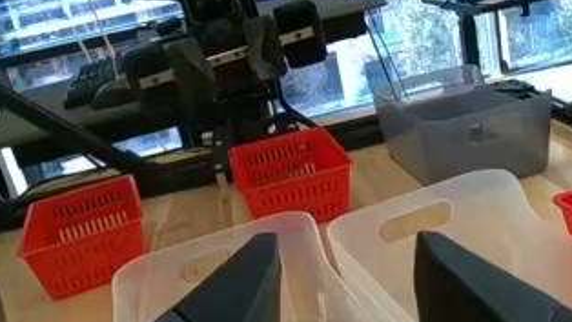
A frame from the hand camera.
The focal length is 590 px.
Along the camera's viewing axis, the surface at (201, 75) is 53.8 cm out.
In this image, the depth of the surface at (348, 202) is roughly 57.7 cm.
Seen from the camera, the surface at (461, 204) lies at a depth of 41.2 cm.
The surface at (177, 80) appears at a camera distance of 55.6 cm.
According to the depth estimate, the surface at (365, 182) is 63.5 cm from the camera.
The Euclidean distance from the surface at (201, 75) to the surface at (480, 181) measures 26.2 cm.
